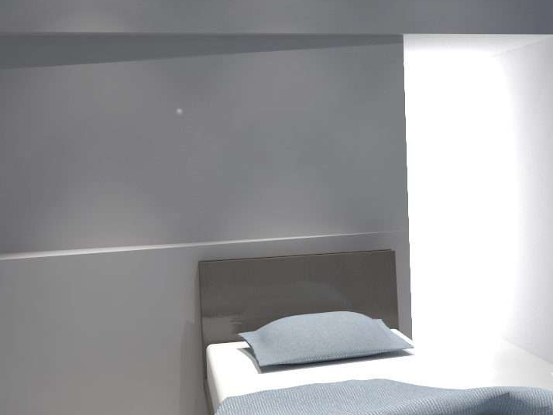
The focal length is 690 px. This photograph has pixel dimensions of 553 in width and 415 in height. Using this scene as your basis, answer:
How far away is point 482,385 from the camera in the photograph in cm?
393

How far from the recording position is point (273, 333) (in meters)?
3.13

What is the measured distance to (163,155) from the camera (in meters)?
3.62

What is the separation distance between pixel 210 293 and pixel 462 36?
204cm

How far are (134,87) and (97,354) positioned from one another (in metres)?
1.36

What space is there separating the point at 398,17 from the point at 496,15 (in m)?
0.60

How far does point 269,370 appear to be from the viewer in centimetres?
298

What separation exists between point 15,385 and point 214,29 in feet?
6.59

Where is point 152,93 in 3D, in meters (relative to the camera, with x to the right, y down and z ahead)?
(-0.65, -0.60, 3.59)

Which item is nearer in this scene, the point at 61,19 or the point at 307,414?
the point at 307,414

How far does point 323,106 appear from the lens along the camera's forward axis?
375cm

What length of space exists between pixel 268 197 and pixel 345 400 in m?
1.50

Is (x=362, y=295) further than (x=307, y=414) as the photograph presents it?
Yes

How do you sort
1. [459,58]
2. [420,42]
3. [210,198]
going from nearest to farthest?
[210,198], [420,42], [459,58]

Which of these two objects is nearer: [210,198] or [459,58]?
[210,198]

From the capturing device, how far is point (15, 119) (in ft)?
11.5

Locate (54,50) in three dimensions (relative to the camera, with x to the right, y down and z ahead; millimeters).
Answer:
(-1132, -801, 3497)

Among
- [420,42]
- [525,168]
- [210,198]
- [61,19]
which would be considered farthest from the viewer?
[525,168]

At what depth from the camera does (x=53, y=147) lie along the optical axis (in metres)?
3.53

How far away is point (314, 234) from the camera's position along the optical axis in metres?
3.78

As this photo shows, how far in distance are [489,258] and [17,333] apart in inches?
128

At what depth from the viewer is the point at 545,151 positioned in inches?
164

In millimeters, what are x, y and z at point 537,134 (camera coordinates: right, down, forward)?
(1634, -457, 4243)
